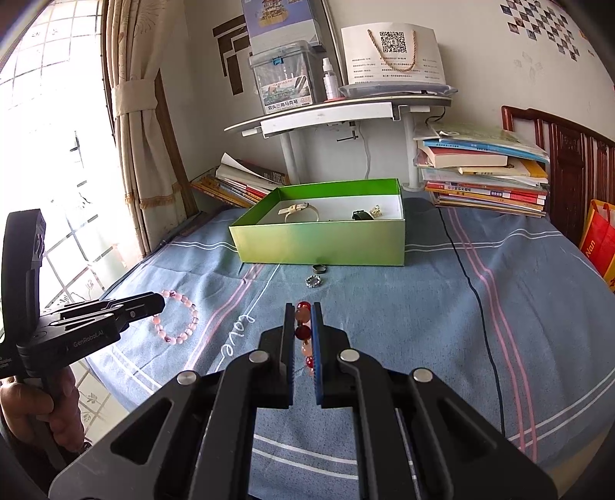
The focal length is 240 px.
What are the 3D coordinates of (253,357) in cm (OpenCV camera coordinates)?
(-1.7, 3.7, 7.4)

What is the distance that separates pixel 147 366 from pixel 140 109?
56.9 cm

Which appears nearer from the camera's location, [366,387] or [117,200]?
[366,387]

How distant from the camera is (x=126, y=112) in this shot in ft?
1.236

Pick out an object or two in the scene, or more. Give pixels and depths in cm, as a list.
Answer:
- shelf [346, 110]: 34.8 cm

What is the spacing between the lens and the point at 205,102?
0.667 metres

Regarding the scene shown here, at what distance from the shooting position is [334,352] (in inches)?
3.29

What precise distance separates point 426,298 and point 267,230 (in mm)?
245

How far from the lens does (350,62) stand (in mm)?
424

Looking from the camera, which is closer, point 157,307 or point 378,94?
point 157,307

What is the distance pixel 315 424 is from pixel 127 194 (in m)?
0.621

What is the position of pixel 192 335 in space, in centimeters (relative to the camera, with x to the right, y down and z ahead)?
(-14.8, 11.3, 27.6)

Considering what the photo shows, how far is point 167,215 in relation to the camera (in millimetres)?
580

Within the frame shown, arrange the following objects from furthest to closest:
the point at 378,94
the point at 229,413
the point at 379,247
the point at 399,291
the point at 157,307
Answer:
the point at 378,94 → the point at 379,247 → the point at 399,291 → the point at 157,307 → the point at 229,413

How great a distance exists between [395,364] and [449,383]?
59 mm

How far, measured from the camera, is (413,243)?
36.1 centimetres

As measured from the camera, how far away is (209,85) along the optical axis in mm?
630

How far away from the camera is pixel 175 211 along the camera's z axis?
1.965 feet
